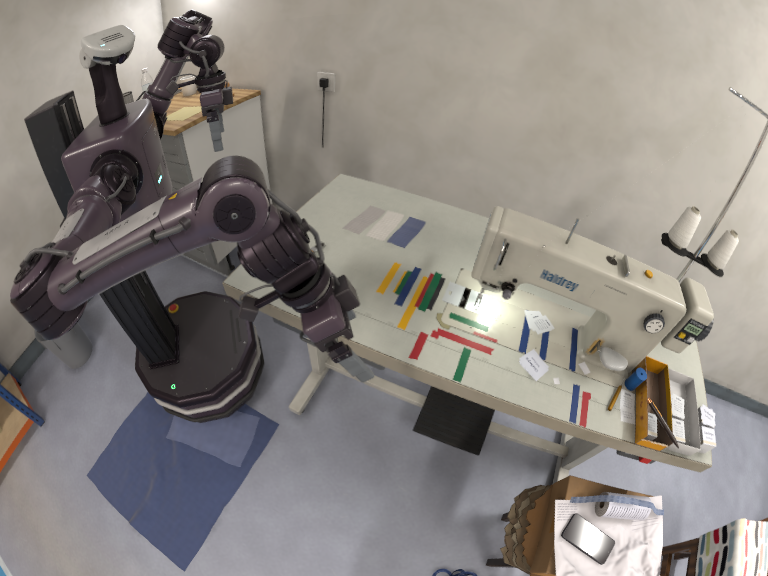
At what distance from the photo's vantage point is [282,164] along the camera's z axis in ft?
5.509

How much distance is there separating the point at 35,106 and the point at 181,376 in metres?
1.446

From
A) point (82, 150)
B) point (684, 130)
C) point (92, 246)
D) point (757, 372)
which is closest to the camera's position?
point (92, 246)

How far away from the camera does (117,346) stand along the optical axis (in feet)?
4.559

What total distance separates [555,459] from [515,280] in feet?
3.454

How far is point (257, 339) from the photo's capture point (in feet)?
4.323

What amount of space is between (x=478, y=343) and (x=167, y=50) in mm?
871

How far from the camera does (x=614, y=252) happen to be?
1.814 ft

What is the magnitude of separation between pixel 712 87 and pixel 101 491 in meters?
2.693

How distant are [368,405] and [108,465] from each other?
116.5 cm

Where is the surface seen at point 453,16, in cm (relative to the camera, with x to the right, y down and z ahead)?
(23.5, -92.0, 92.1)

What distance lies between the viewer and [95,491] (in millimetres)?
908

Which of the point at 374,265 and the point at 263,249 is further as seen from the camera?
the point at 374,265

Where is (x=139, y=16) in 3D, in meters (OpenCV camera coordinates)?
(-1.291, -1.433, 1.122)

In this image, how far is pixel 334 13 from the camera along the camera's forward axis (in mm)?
1049

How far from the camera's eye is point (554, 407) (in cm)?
58.0

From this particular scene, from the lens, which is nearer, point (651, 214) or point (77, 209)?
point (77, 209)

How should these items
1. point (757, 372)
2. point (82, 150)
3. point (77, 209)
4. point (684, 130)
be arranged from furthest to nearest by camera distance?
point (757, 372), point (684, 130), point (82, 150), point (77, 209)

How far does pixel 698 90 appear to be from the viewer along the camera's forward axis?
687mm

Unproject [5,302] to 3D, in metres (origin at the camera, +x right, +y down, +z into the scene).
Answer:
(-1.883, 0.072, 1.002)

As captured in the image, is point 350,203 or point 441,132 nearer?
point 350,203

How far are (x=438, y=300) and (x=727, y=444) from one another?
82.24 inches

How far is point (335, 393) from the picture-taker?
1377mm
